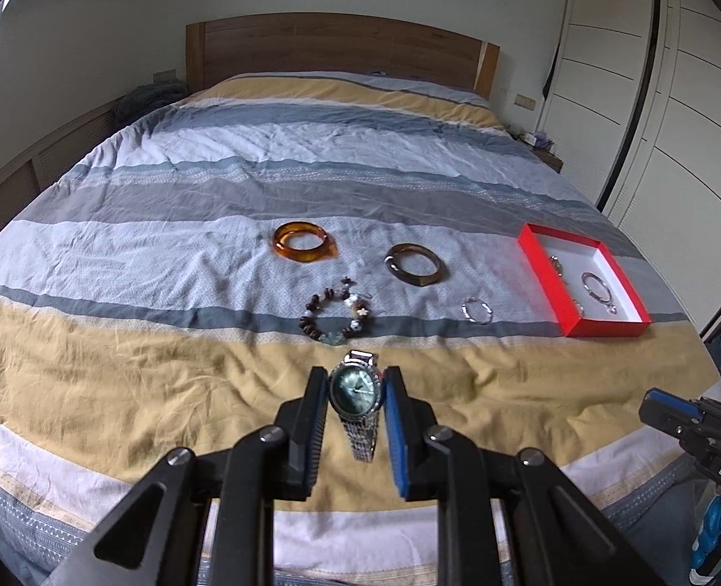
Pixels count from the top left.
What is the distance between the camera and the surface at <125, 301>?
A: 0.20 m
B: 0.29 m
Answer:
B
So how far away from us is the striped bed cover at <160, 258> in this picture?
A: 0.71 m
B: 0.34 m
Answer:
B
At what distance from the camera does the wooden headboard at <341, 53> appear?
A: 0.64 m
B: 1.33 m
C: 0.30 m
Answer:
B
In this photo, does the silver watch at <356, 392> lie less than 0.2 m from the point the shot was taken from?
A: No
B: Yes
Answer:
B
Report the depth value at the surface at <164, 94>.
A: 0.59 m
B: 1.22 m
Answer:
B
Length of the straight line joining the silver watch at <356, 392> and the striped bed cover at <160, 258>?
A: 0.36 m
B: 0.18 m
Answer:
A
Determine whether the surface at <326, 320> is positioned farther from the camera than the surface at <408, 57>.
A: No
B: Yes
Answer:
A
